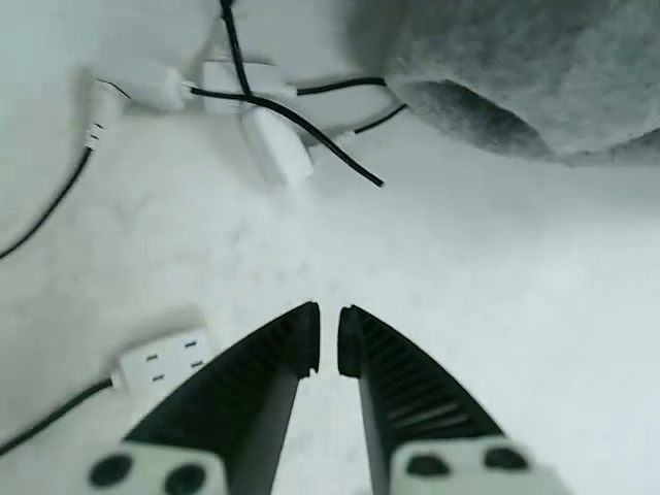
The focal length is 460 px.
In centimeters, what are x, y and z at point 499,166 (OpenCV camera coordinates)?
(11.5, -5.8, 33.4)

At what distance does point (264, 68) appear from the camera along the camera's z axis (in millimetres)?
307

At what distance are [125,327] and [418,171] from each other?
0.695 feet

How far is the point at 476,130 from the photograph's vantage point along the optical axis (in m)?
0.30

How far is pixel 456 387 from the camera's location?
97 millimetres

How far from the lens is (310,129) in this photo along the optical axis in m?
0.29

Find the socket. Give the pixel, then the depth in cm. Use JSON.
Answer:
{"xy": [165, 360], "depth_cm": 27.6}

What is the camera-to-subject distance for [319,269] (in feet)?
0.98

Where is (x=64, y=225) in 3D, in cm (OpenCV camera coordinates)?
(-16.3, -1.3, 27.7)

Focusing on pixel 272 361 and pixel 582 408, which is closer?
pixel 272 361

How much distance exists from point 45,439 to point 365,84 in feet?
0.96

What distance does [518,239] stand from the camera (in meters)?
0.33

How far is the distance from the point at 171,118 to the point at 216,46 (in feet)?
0.19

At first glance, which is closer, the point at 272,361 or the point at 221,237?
the point at 272,361

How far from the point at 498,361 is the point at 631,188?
17.0cm

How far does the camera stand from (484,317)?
0.32 metres

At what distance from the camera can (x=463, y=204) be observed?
325mm
